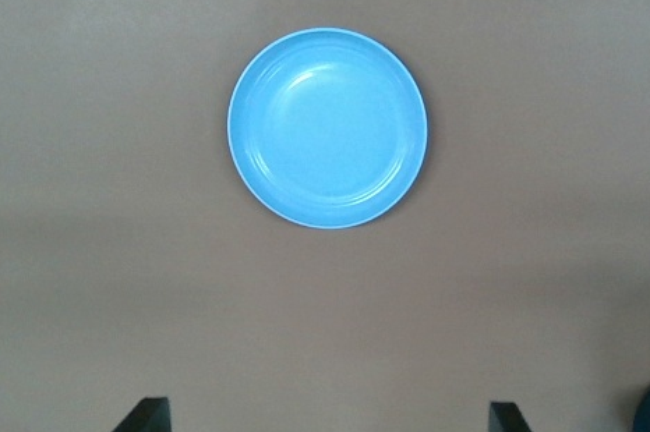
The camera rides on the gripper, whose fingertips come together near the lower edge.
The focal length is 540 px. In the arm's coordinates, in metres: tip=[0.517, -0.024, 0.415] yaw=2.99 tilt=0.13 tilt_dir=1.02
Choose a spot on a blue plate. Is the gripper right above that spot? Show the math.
Blue plate: pixel (328, 126)
Where the gripper would land: (375, 183)
Error right in the image ≈ -0.049 m
Error up in the image ≈ 0.059 m
Image right, in the arm's axes = (cos(yaw), sin(yaw)) = (cos(2.99), sin(2.99)) = (-0.989, 0.151)
Image up, in the arm's axes = (-sin(yaw), cos(yaw)) = (-0.151, -0.989)
Move = error right × image right + error up × image up = -0.049 × (-0.989, 0.151) + 0.059 × (-0.151, -0.989) = (0.040, -0.066) m
Target = tip + move = (0.517, -0.024) + (0.040, -0.066) = (0.557, -0.090) m
Distance to move = √(0.040² + (-0.066)²) = 0.077 m
Lined up (within 0.02 m)? 0.077 ≥ 0.02, so no
